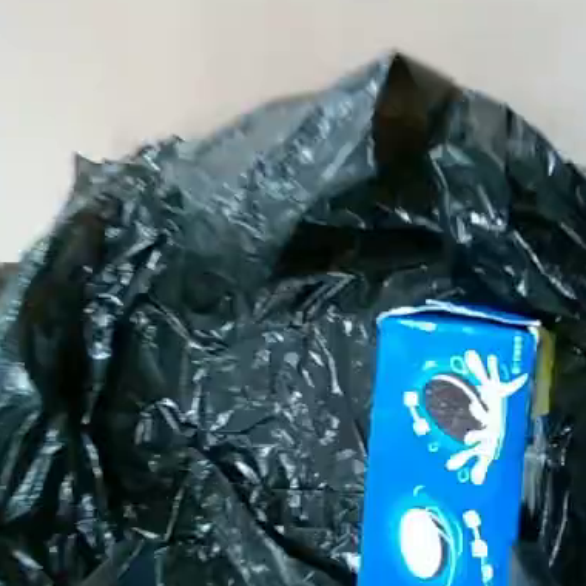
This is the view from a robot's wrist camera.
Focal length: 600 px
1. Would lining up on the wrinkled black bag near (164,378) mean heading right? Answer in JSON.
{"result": false}
